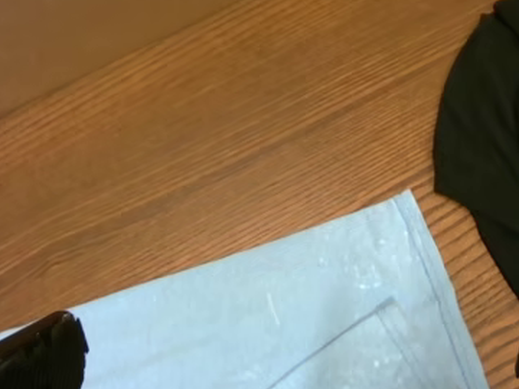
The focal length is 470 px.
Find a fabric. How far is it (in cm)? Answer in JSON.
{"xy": [303, 333], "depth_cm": 33.6}
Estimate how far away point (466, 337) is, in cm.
32.3
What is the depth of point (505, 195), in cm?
35.3
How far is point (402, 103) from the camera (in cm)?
41.0
